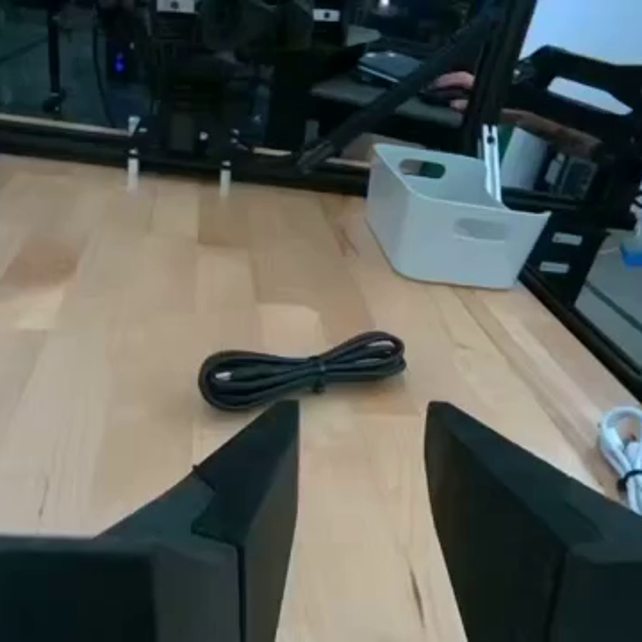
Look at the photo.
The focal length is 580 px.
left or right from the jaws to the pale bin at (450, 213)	right
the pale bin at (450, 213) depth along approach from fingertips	16.2 in
